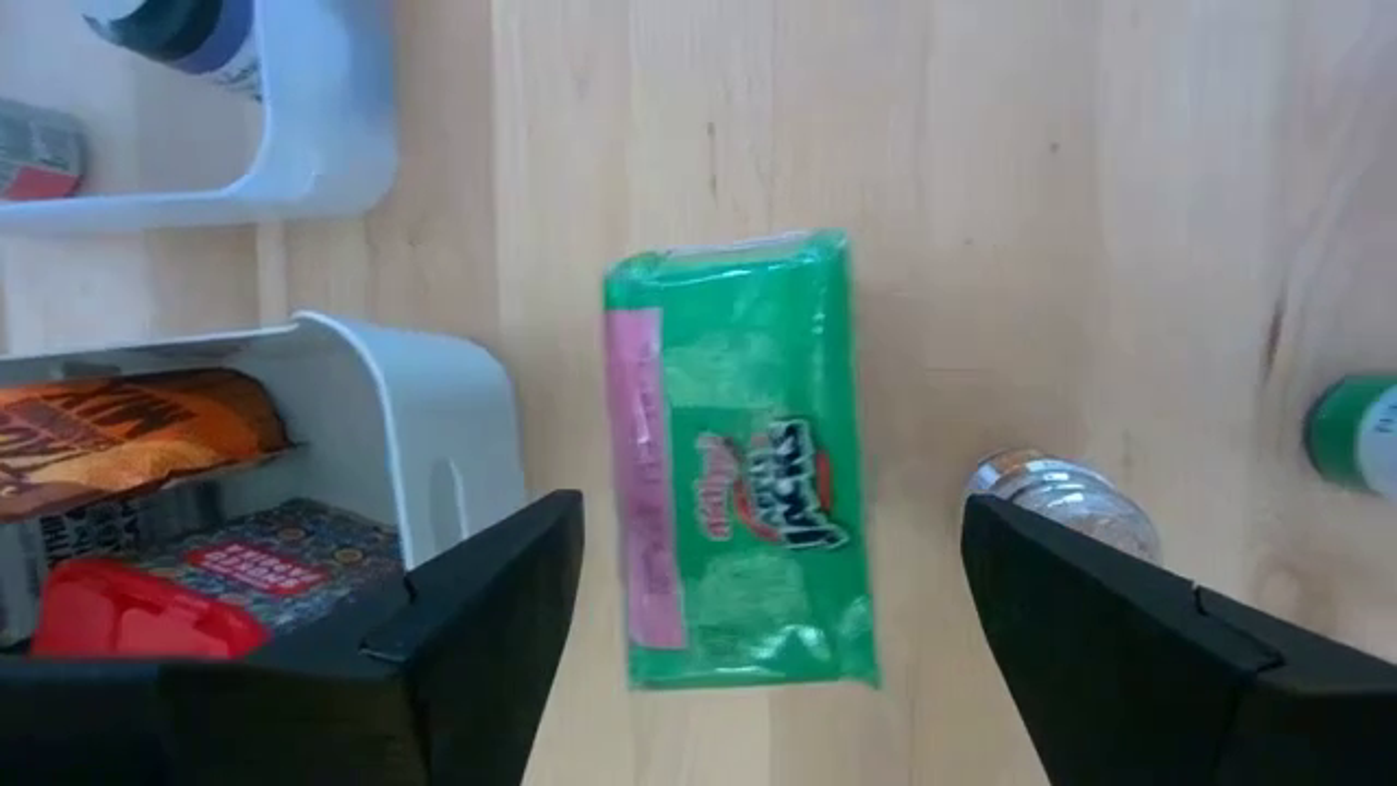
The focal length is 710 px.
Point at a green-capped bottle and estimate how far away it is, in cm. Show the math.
Location: (1350, 424)
Edge pixels: (1351, 376), (1351, 485)
Apparent size = 485 - 376 = 109 px
True size ≈ 3.0 cm
Distance = focal length * true size / apparent size = 710 * 3.0 / 109 = 19.5 cm
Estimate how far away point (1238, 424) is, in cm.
20.5
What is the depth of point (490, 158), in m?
0.236
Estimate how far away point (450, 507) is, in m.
0.189
